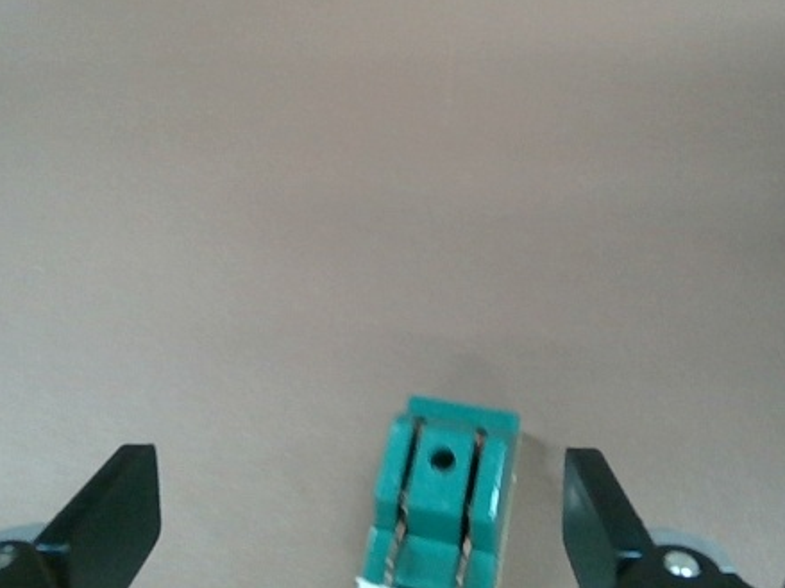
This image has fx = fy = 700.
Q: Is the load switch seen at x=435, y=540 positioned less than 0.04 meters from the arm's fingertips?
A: No
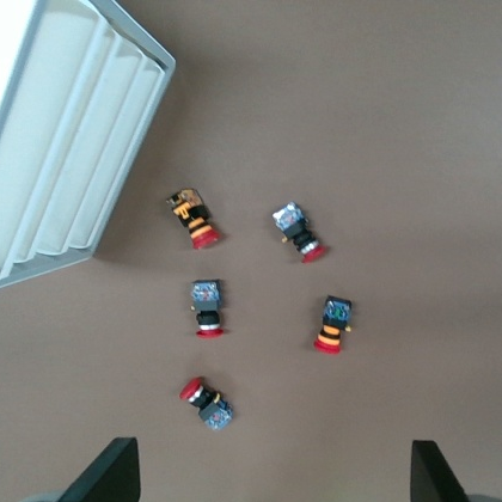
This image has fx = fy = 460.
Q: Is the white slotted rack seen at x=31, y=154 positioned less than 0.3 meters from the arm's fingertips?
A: No
